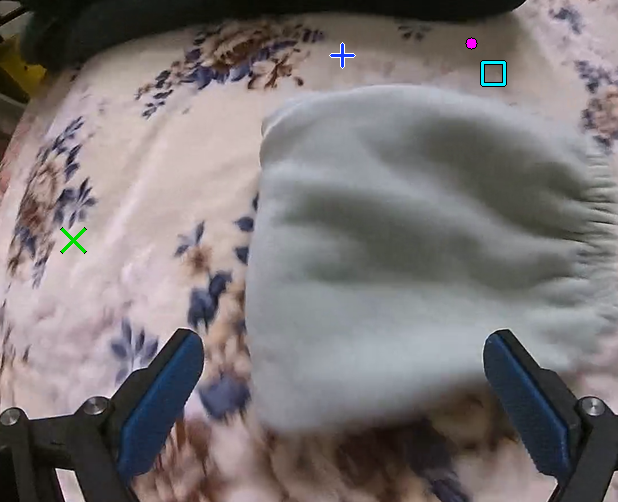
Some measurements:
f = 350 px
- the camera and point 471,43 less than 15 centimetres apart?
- Nope.
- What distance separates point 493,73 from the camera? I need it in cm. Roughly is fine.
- About 30 centimetres.
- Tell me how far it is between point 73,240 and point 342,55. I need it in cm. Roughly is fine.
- About 33 centimetres.
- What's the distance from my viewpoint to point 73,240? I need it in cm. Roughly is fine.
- About 29 centimetres.
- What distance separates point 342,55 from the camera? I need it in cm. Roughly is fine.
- About 32 centimetres.
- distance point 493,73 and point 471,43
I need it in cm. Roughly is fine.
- About 5 centimetres.
